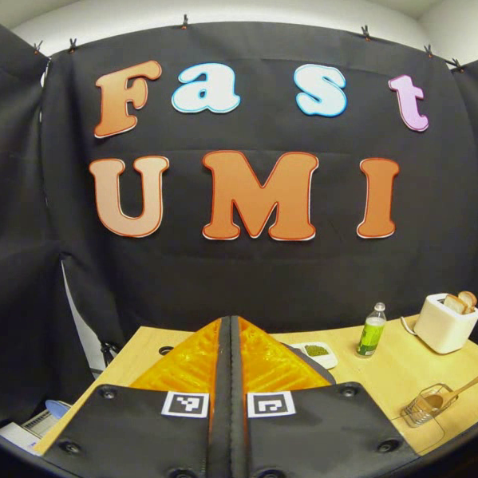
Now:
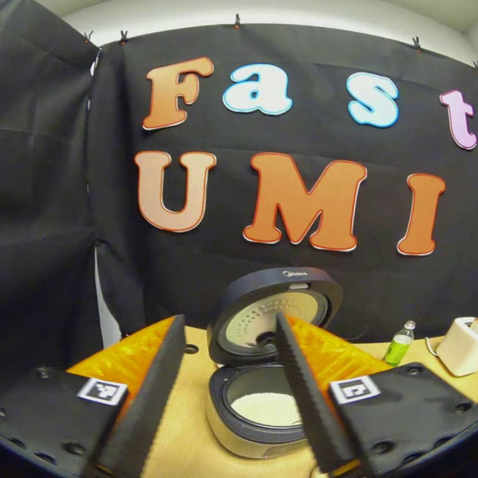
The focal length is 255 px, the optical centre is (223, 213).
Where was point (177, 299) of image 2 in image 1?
[148, 303]
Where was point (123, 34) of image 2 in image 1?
[72, 42]
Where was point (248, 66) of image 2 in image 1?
[195, 66]
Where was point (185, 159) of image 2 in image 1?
[139, 164]
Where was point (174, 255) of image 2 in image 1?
[138, 260]
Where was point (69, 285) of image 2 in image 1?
[42, 300]
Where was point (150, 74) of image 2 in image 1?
[99, 81]
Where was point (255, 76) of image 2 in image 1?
[203, 75]
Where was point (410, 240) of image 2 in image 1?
[369, 223]
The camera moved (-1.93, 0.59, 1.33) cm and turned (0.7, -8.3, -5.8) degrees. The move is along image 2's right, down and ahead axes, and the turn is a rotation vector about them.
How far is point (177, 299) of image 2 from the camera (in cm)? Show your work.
In image 1: (148, 303)
Lens distortion: too large to triangulate
Depth by eye ~ 95.5 cm
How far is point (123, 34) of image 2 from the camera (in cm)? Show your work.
In image 1: (72, 42)
Lens distortion: too large to triangulate
Depth by eye ~ 91.0 cm
